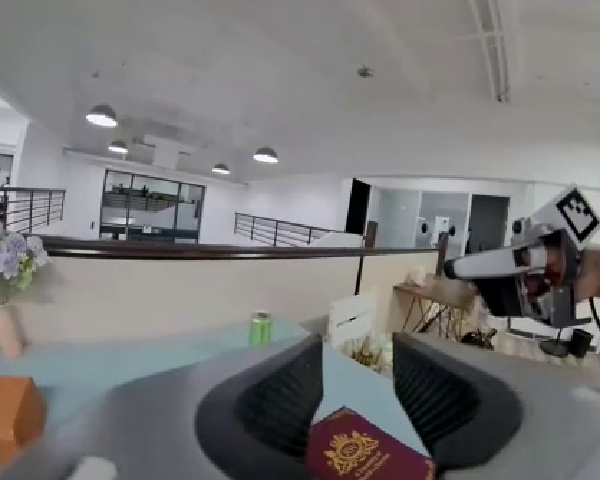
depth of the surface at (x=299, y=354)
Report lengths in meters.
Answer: around 0.082 m
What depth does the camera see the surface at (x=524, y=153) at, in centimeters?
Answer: around 184.5 cm
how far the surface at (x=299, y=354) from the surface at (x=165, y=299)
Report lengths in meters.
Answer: around 0.675 m
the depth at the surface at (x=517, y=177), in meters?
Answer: around 1.955 m
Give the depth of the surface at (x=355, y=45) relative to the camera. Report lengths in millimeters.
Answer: around 2158 mm
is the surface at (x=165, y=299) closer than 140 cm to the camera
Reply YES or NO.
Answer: YES
